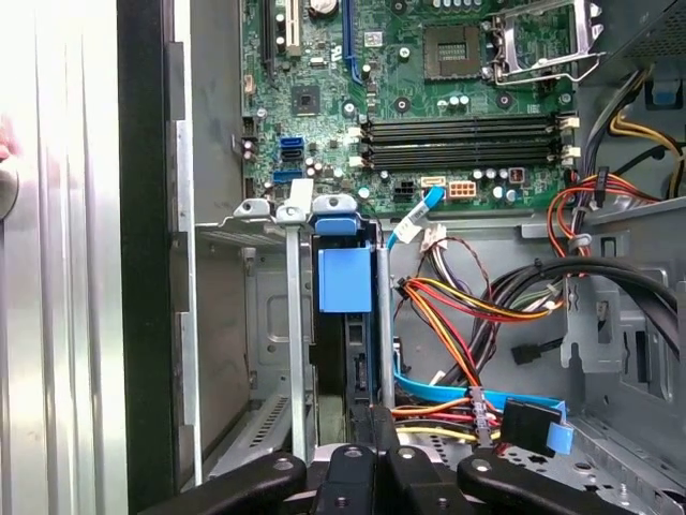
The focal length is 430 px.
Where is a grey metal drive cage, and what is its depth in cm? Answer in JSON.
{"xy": [269, 323], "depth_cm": 33.1}
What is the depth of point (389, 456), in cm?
11.4
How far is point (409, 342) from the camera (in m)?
0.325
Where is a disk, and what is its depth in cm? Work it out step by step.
Pixel: (345, 281)
Edge pixels: (345, 249), (345, 312)
Span in the image = 312 - 249 = 63 px
Physical span ≈ 2.6 cm
Depth = focal length · physical span / span in the image = 430 · 2.6 / 63 = 17.7 cm
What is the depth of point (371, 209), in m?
0.315
